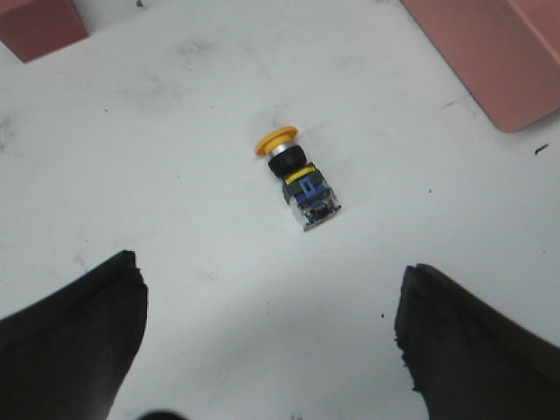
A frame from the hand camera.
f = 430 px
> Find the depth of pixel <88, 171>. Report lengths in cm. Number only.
34.6
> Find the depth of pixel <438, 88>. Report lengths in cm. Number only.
36.9
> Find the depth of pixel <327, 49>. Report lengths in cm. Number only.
37.9
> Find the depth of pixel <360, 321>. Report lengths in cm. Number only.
31.6
